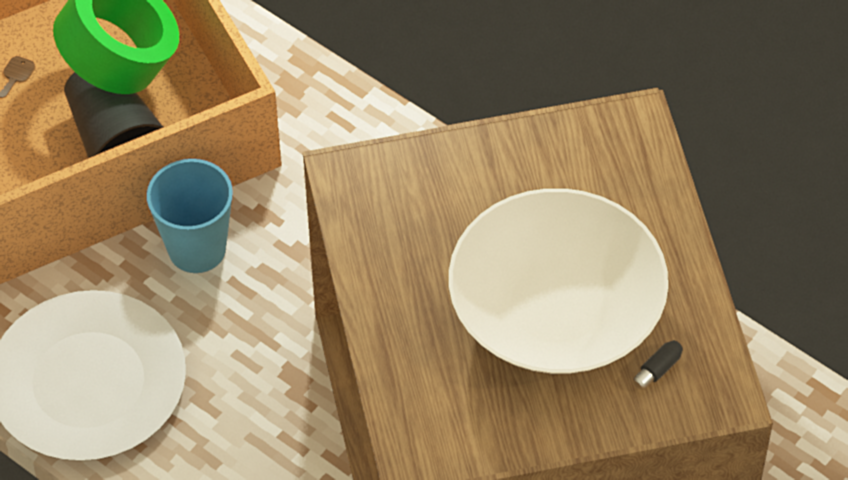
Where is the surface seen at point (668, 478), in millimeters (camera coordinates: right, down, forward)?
(197, 192, 2189)

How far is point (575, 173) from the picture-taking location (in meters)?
2.290

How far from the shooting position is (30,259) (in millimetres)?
2538

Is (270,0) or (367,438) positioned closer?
(367,438)

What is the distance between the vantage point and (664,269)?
2.186 meters

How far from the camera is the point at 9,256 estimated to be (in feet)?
8.261

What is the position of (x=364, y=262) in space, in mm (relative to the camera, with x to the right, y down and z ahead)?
(-49, 19, 2242)

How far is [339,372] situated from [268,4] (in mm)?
1313

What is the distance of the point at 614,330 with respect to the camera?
2194 millimetres

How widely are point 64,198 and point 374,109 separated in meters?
0.339

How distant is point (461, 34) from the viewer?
368.1 cm

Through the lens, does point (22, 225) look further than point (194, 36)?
No

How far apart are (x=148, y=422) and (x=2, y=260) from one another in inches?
8.50

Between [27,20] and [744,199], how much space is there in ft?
3.809

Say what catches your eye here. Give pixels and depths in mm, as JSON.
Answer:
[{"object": "key", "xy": [17, 73], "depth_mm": 2675}]

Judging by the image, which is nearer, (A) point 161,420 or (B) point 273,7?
(A) point 161,420

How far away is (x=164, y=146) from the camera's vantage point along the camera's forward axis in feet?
8.208

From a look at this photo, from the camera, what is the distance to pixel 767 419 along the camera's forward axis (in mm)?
2157
